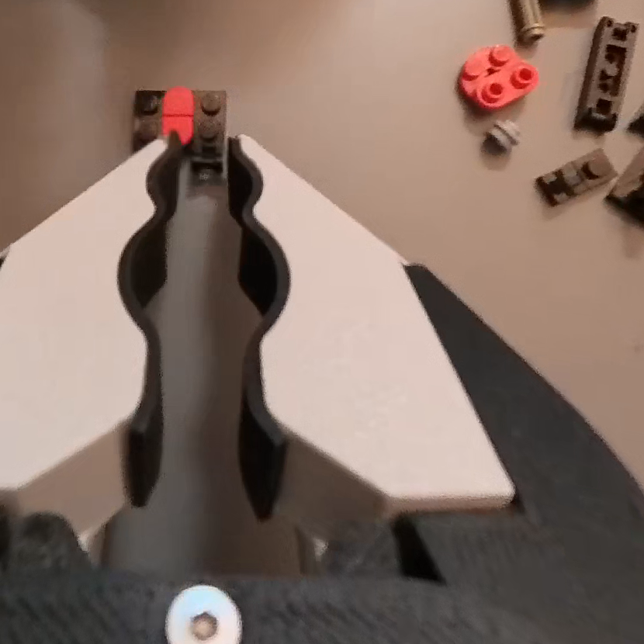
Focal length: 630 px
distance from camera to pixel x=331, y=140 = 157 millimeters.
shallower of pixel x=232, y=102 and pixel x=172, y=184 = Pixel x=172, y=184.
distance from camera to pixel x=639, y=189 = 162 millimeters.
pixel x=381, y=36 distance from lens = 158 millimeters.
est. distance pixel x=331, y=140 to pixel x=172, y=184 = 54 millimeters.
pixel x=634, y=176 depth estimate = 163 millimeters.
estimated depth of pixel x=497, y=84 = 153 millimeters.
